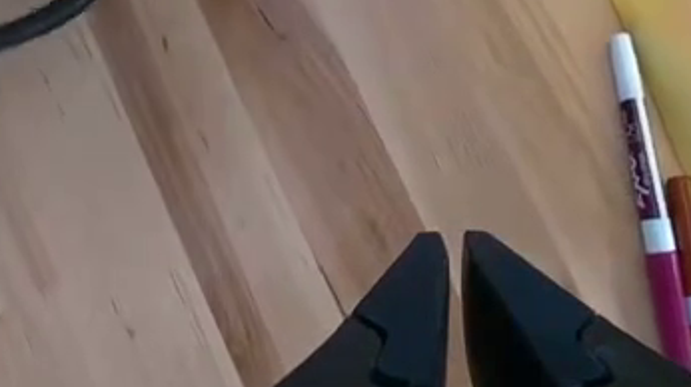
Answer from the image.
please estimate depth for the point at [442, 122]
26 cm

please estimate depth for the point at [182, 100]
26 cm

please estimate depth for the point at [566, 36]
26 cm

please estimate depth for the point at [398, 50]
26 cm

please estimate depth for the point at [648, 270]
25 cm

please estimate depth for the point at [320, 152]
26 cm

